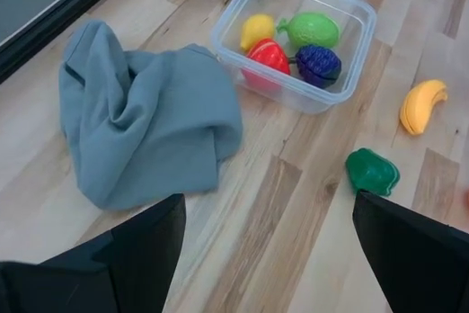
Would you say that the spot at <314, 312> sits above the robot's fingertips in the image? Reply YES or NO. NO.
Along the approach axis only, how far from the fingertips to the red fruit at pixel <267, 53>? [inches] 10.3 inches.
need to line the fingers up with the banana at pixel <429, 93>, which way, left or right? Right.
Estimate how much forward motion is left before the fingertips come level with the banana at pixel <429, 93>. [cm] 28.3 centimetres.
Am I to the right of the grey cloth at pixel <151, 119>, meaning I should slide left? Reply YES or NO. YES.
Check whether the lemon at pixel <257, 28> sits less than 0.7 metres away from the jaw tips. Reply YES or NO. YES.
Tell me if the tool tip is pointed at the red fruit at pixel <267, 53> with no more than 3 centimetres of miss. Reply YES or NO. NO.
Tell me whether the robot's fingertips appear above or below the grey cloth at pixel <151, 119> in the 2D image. Below.
